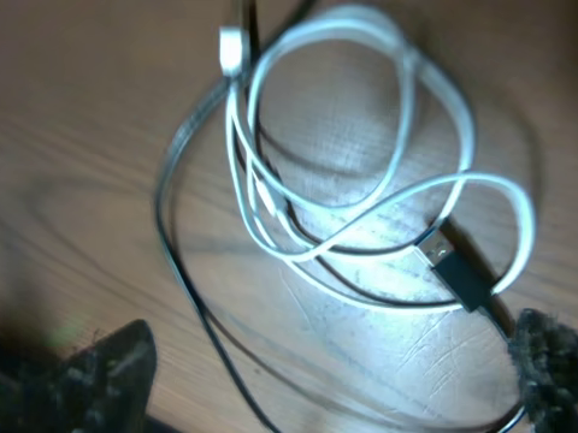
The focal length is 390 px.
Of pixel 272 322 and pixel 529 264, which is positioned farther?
pixel 272 322

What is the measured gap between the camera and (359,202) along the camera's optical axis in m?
0.18

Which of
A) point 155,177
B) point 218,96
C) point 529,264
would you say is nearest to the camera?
point 529,264

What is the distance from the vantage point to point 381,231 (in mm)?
177

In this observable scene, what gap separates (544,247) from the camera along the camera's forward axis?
0.15m

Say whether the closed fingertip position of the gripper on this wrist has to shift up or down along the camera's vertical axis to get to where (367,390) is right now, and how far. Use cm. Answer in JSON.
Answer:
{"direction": "down", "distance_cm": 6.4}

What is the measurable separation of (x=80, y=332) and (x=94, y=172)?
5.71 inches

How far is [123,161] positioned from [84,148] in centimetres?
2.8

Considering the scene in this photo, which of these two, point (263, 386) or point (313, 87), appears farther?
point (263, 386)

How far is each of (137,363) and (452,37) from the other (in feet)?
0.46

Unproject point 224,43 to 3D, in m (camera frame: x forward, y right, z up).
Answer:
(0.169, -0.027, 0.074)

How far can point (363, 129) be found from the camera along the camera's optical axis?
6.40 inches

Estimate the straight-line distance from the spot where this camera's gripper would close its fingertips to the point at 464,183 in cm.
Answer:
9.8

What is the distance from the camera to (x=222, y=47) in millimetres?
170

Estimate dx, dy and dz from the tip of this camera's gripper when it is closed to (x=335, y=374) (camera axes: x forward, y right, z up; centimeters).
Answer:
(12.7, 1.9, -5.6)

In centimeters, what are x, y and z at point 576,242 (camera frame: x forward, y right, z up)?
(14.3, 11.3, -1.0)

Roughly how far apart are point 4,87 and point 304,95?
19.0cm

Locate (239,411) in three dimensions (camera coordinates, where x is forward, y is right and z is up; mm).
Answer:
(272, -34, -135)

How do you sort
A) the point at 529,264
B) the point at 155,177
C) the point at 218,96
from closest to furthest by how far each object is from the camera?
the point at 529,264
the point at 218,96
the point at 155,177

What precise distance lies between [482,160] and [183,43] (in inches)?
5.55

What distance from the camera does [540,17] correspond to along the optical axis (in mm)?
123

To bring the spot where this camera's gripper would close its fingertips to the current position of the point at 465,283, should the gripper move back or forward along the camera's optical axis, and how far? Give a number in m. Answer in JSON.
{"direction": "forward", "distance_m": 0.066}

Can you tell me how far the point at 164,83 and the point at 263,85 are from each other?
0.05 metres

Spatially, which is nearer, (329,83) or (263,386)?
(329,83)

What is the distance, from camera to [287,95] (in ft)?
0.56

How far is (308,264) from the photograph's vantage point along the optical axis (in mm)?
200

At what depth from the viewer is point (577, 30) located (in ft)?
0.39
